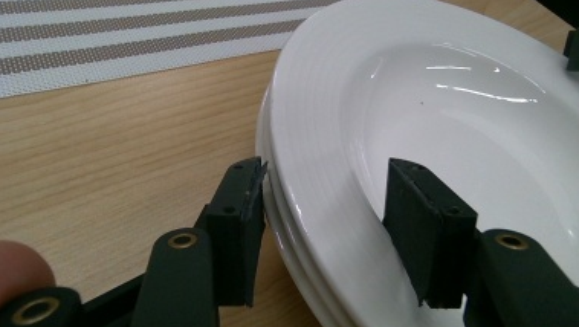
What's the straight distance from pixel (232,326) over to pixel (414,78)? Give it in cm. 14.3 cm.
Can you see whether pixel (514,196) or pixel (234,58) is farther from the camera? Pixel (234,58).
Distance from camera: which is greater, pixel (232,326) or pixel (414,78)? Pixel (414,78).
Please report the distance between the lens and pixel (139,193). Give it in cm. 13.9 cm.
What is the depth value of pixel (463,243)? Give it in cm. 6.6 cm.
